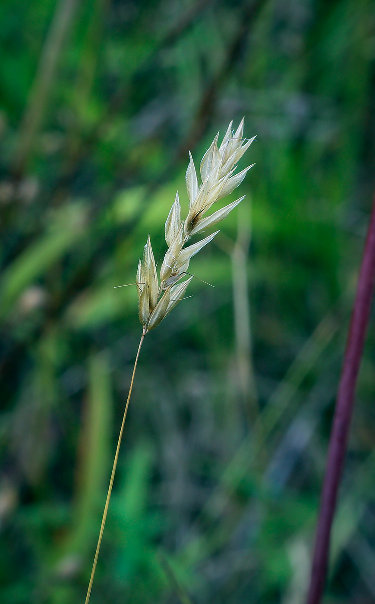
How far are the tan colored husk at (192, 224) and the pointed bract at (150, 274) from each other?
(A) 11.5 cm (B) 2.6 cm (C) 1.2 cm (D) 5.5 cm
(C) 1.2 cm
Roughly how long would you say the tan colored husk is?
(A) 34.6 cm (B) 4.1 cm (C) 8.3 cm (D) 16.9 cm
(B) 4.1 cm
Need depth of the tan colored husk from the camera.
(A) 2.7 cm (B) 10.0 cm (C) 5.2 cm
(B) 10.0 cm
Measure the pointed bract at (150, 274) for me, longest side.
1.4 cm.
